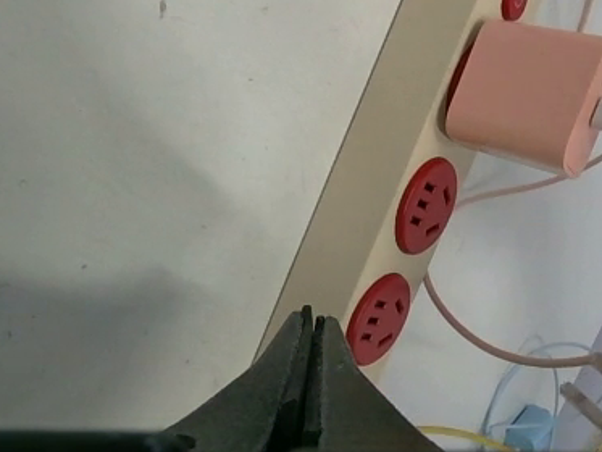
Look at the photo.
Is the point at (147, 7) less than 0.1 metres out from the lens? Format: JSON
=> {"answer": false}
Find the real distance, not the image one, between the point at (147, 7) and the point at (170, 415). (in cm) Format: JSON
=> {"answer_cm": 12.8}
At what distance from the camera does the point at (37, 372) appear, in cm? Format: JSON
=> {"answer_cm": 16.7}
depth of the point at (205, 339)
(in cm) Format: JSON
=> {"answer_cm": 21.0}
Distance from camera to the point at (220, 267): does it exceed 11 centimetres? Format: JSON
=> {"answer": true}
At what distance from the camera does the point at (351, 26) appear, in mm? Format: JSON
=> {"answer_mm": 211}
